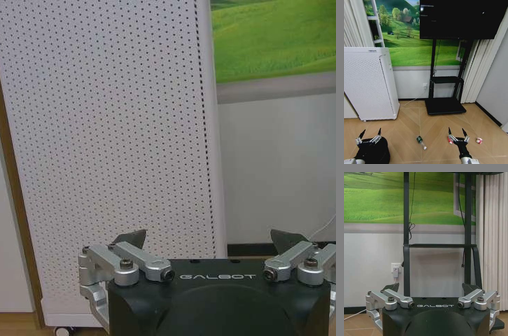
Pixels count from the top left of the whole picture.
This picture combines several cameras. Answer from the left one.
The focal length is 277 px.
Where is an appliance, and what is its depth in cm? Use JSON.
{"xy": [102, 154], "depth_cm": 70.3}
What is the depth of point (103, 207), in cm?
73.3
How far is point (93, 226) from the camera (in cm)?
75.0
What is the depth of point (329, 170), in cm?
114.3
